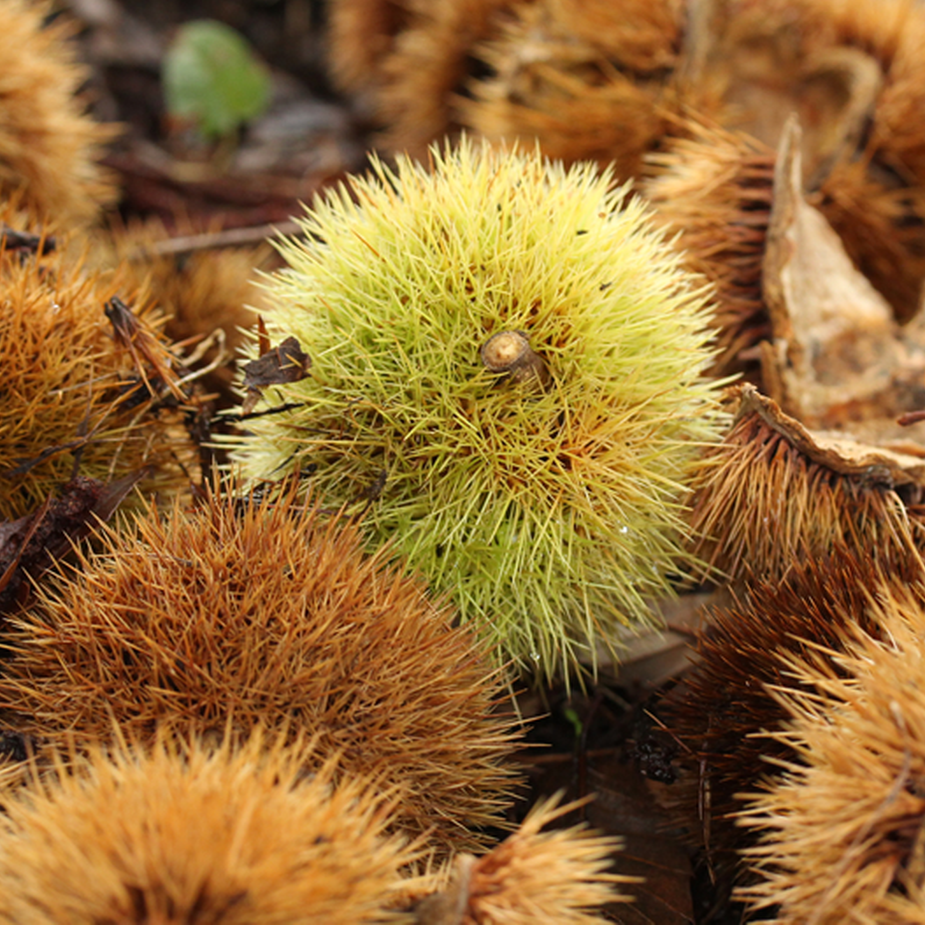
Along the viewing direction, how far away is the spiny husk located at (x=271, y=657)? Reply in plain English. The distance between the lens and the spiny husk located at (x=271, y=657) is 168 mm.
